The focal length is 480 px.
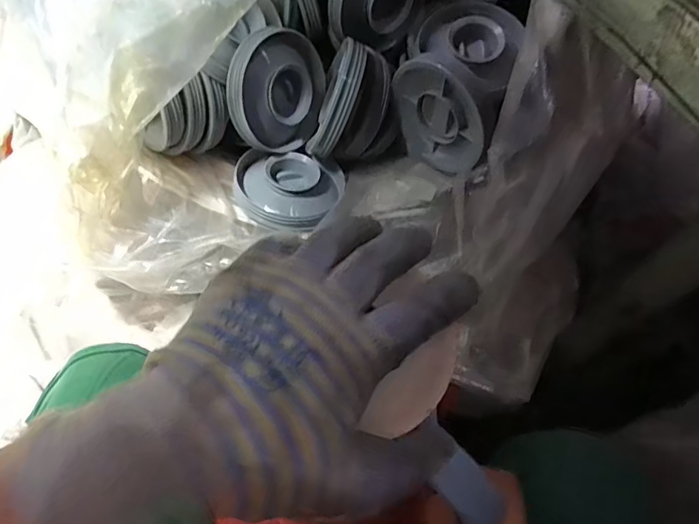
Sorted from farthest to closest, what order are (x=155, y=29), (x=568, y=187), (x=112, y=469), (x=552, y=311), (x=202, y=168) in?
(x=202, y=168) → (x=552, y=311) → (x=568, y=187) → (x=155, y=29) → (x=112, y=469)

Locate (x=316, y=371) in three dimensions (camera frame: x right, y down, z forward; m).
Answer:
(-0.012, 0.041, 0.180)

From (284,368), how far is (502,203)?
1.235 ft

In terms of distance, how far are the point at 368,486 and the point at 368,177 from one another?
1.614ft

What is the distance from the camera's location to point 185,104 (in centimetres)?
51.7

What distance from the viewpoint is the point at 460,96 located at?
51.3 centimetres

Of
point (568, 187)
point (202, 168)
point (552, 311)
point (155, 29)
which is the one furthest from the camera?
point (202, 168)

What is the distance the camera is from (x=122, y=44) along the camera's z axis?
0.407 meters

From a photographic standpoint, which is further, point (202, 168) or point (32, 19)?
point (202, 168)

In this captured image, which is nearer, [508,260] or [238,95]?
[508,260]

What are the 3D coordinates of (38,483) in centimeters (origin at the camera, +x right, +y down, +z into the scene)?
(-10.0, 7.1, 15.5)

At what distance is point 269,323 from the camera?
19.0cm

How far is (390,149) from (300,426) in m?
0.512

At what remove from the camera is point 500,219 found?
0.484m

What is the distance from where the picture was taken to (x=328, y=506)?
0.173 metres

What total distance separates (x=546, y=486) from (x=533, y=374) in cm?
13.2

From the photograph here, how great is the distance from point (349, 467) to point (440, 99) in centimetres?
46.5

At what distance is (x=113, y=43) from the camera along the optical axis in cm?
40.9

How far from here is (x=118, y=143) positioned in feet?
1.490

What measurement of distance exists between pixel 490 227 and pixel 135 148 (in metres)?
0.358

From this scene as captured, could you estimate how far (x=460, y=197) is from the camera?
522 millimetres

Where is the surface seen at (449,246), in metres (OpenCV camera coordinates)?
(0.104, -0.016, 0.501)

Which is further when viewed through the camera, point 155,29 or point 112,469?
point 155,29
